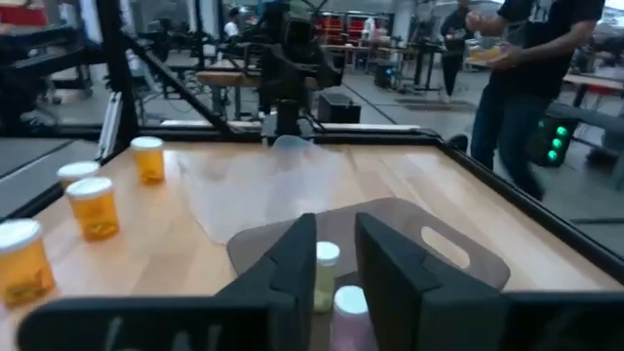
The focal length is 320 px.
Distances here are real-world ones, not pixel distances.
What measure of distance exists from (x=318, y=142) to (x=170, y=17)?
222.1 cm

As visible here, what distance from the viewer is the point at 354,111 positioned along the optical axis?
8.381ft

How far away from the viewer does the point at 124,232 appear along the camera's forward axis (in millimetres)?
403

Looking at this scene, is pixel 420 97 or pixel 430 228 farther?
pixel 420 97

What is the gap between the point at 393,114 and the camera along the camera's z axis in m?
3.510

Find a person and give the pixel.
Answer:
[526,58]

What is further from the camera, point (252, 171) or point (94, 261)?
point (252, 171)

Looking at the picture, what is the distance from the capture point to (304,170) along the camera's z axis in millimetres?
602

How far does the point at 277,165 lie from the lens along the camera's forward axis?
0.614 meters

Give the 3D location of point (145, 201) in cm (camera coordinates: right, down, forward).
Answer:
(-25.2, 3.8, 47.7)

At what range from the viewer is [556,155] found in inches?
105.71

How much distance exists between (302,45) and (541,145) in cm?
294.9

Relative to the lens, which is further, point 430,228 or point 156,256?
point 156,256

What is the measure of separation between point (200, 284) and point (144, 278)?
0.199 ft

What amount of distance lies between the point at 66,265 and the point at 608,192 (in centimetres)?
319.7

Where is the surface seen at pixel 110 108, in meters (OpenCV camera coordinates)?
(-0.421, -0.141, 0.656)

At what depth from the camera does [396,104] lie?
3.952 m

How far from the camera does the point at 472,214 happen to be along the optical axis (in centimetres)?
48.6
